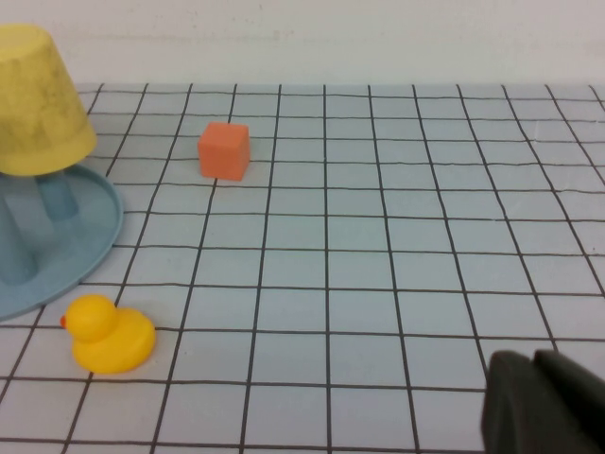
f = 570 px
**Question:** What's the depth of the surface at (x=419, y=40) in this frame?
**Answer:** 64.6 centimeters

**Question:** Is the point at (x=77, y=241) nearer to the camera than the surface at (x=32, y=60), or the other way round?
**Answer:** The surface at (x=32, y=60)

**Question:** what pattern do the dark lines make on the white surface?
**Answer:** the dark lines form a grid of squares.

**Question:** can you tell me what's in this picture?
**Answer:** a white surface with a dark grid holds a yellow rubber duck, an orange block and a blue-grey round object with a yellow cup-like piece on top, with a dark gripper part at the lower right.

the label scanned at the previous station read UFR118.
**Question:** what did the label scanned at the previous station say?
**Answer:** the label read UFR118.

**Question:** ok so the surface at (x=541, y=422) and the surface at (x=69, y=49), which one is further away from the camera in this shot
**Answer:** The surface at (x=69, y=49)

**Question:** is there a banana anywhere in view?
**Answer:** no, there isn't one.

